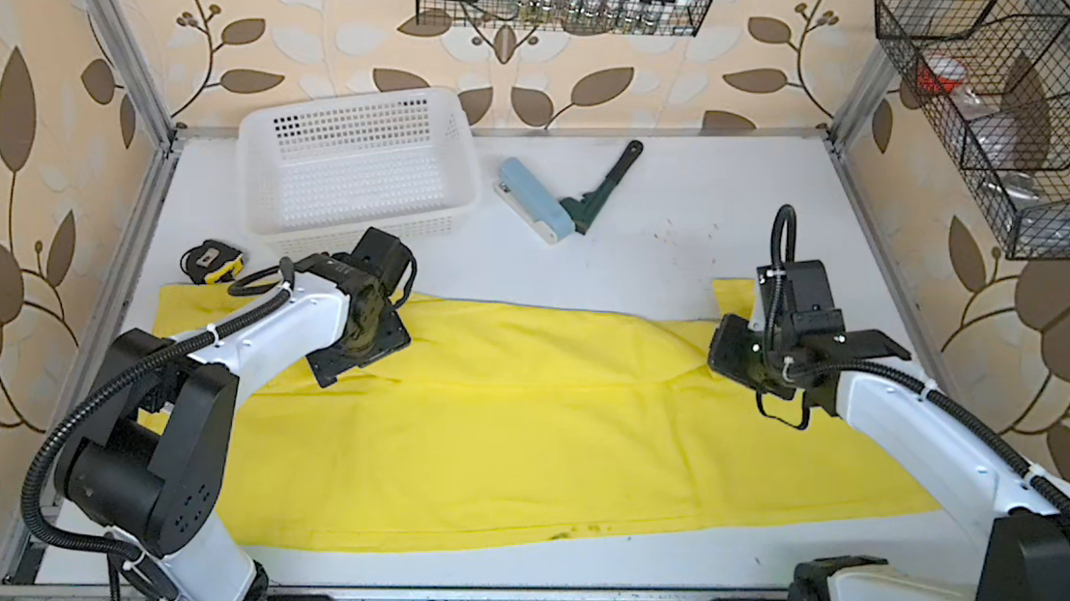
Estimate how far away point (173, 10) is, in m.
1.09
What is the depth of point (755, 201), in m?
1.14
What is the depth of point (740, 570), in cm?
81.5
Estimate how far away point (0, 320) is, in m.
0.85
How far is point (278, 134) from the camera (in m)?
1.14
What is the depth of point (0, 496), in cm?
85.4
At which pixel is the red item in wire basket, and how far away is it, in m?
(947, 74), 0.824 m
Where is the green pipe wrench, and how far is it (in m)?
(585, 209), 1.109 m
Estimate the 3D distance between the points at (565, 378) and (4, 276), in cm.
71.1
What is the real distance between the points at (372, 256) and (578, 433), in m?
0.37
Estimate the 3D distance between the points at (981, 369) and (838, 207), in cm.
30.4
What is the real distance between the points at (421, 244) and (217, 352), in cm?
55.8
